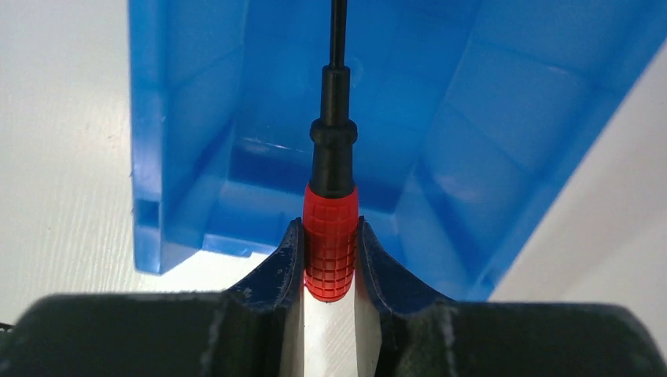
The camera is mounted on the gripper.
What distance is the screwdriver near 330,236 from the camera at?
(1) 7.3 cm
(2) 12.6 cm
(3) 2.4 cm
(4) 4.2 cm
2
depth from camera for the spot at 636,282
(1) 4.1 cm
(2) 16.2 cm
(3) 32.1 cm
(4) 8.1 cm
3
Estimate the distance from the camera to the spot at 140,60.
(1) 45.6 cm
(2) 9.9 cm
(3) 97.9 cm
(4) 21.2 cm
2
Which is more close to camera, the spot at 19,287 or the spot at 229,143?
(1) the spot at 229,143
(2) the spot at 19,287
1
How far off is the screwdriver near 330,236 from the spot at 636,282?
(1) 13.1 cm
(2) 21.6 cm
(3) 35.6 cm
(4) 8.0 cm
3
i need the depth for the spot at 591,159
(1) 14.4 cm
(2) 25.1 cm
(3) 8.2 cm
2
what is distance of the spot at 629,174 to the camera
(1) 10.4 cm
(2) 25.8 cm
(3) 16.4 cm
2
